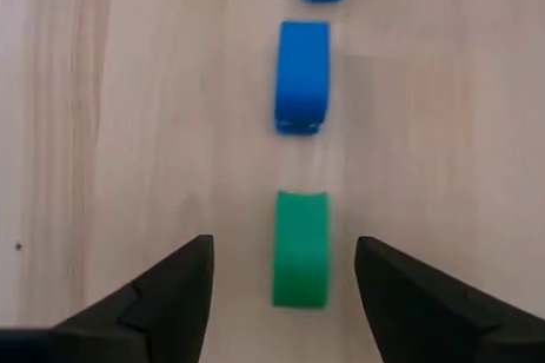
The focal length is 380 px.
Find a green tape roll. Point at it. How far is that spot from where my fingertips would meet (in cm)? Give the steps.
Where the fingertips would meet: at (290, 255), depth ~ 10.9 cm
Green tape roll: at (304, 235), depth ~ 12.1 cm
Forward = object depth - fingertip depth = 12.1 - 10.9 = 1.2 cm
Right of the fingertips ~ 0.5 cm
Down from the fingertips ~ -0.4 cm
Straight-line distance = sqrt(forward**2 + right**2 + down**2) = sqrt(1.2**2 + 0.5**2 + (-0.4)**2) = 1.4 cm
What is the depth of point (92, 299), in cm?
13.8
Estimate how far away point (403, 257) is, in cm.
9.0
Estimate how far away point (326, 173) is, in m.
0.140
